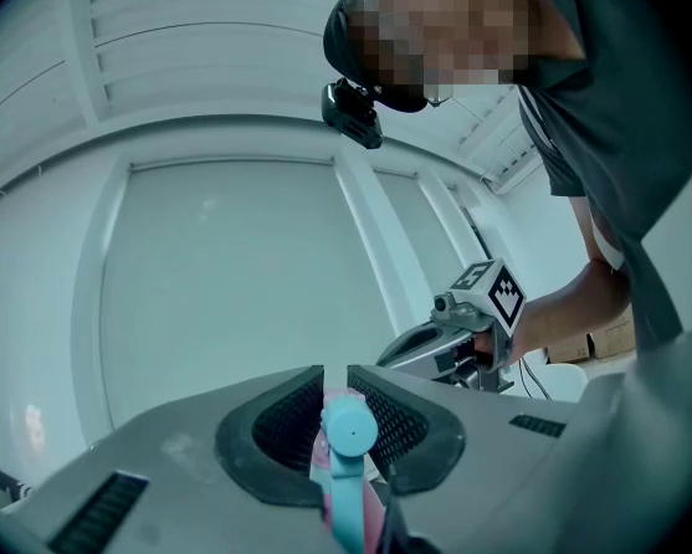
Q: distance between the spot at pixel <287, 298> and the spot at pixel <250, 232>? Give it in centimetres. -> About 44.2 centimetres apart.
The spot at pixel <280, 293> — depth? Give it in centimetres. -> Depth: 91.6 centimetres.
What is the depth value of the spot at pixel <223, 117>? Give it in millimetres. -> It's about 946 millimetres away.
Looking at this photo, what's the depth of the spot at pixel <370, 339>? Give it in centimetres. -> It's about 102.6 centimetres away.
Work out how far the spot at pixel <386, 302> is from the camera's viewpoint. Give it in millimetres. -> Close to 1159 millimetres.
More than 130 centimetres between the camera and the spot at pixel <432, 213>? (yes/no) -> yes
